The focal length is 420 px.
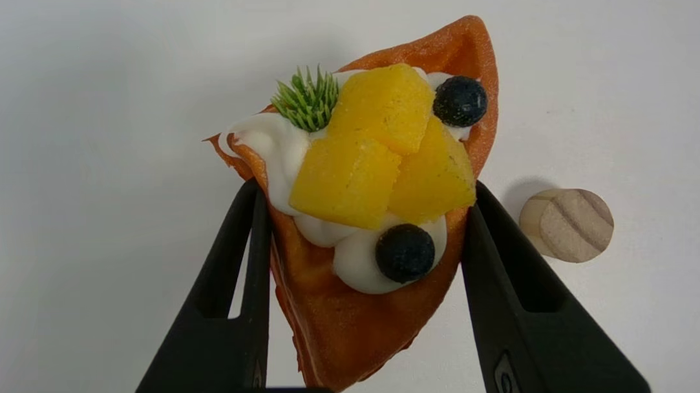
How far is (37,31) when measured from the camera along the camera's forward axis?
198 mm

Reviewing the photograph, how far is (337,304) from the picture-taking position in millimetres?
113

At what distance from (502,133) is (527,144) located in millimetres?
13

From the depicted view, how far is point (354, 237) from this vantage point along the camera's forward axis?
0.106 m

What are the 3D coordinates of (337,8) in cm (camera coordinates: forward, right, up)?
(20.2, -0.6, 9.1)

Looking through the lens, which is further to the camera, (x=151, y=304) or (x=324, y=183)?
(x=151, y=304)

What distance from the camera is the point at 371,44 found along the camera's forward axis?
202mm

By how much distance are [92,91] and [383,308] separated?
179 millimetres

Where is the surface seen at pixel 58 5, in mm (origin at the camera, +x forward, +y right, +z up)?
(198, -143, 94)

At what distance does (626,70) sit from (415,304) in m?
0.174

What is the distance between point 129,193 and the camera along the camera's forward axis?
0.197m

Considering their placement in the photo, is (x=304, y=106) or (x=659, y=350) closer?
(x=304, y=106)

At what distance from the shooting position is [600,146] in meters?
0.204

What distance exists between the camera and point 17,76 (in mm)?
197

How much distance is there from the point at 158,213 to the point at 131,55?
0.078 meters

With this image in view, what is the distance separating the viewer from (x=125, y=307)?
0.641ft

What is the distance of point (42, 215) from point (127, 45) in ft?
0.304

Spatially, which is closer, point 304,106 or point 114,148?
point 304,106

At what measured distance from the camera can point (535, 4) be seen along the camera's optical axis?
20.5cm

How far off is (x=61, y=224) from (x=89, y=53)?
0.084m

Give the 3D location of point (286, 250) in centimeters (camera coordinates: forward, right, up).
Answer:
(11.4, -1.8, -1.5)
